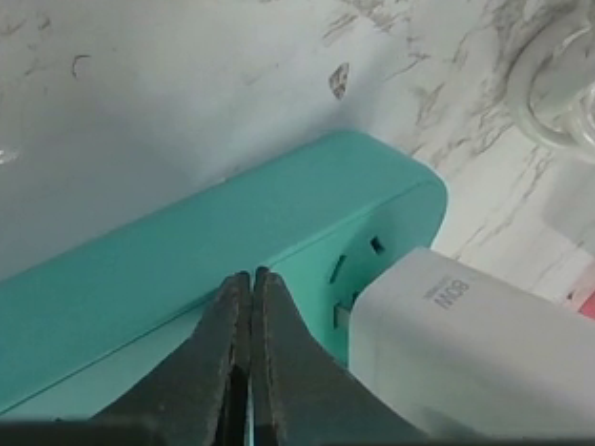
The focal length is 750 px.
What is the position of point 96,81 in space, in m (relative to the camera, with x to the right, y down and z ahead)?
(-0.037, -0.026, 0.134)

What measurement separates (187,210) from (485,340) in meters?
0.070

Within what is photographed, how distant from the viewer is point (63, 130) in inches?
5.35

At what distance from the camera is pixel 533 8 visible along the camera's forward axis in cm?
23.5

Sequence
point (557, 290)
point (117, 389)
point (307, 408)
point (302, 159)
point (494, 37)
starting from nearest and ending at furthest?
point (307, 408) → point (117, 389) → point (302, 159) → point (494, 37) → point (557, 290)

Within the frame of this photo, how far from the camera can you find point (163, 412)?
0.261 feet

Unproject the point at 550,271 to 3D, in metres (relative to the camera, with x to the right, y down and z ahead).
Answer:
(0.150, 0.029, 0.454)

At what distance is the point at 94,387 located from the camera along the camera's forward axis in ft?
0.463

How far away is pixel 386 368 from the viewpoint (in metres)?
0.169

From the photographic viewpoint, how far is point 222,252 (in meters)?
0.160

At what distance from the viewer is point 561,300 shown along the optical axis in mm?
522

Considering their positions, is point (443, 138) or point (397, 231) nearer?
point (397, 231)

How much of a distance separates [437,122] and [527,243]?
0.171 metres

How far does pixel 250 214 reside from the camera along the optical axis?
0.170 meters

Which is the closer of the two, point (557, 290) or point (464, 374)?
point (464, 374)

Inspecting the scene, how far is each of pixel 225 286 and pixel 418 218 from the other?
0.250 ft

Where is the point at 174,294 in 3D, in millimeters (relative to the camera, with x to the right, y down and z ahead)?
(-25, 14, 150)

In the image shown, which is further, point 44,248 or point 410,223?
point 410,223

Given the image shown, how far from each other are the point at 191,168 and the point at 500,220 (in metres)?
0.201

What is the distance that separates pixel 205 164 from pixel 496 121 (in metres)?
0.136

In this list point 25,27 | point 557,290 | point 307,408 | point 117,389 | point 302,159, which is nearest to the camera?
point 307,408

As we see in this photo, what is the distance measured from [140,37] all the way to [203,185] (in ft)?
0.156

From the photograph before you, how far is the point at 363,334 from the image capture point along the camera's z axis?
16.9 centimetres
